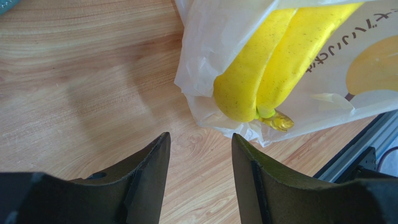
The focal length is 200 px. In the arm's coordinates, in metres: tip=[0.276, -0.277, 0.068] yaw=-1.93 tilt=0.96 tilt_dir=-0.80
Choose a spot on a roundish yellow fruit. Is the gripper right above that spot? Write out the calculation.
Roundish yellow fruit: pixel (240, 89)
Spot straight below the gripper: (169, 130)
Gap right in the picture ≈ 0.010 m
Gap up in the picture ≈ 0.035 m
Picture right, in the arm's axes = (cos(yaw), sin(yaw)) = (cos(-1.93), sin(-1.93)) = (-0.352, -0.936)
Picture up, in the arm's axes = (-sin(yaw), cos(yaw)) = (0.936, -0.352)
Move = gap right × picture right + gap up × picture up = 0.010 × (-0.352, -0.936) + 0.035 × (0.936, -0.352) = (0.029, -0.022) m
Target = tip + move = (0.276, -0.277) + (0.029, -0.022) = (0.305, -0.299) m
Length of the move = √(0.029² + (-0.022)²) = 0.036 m
Lined up (within 0.02 m)? 0.036 ≥ 0.02, so no
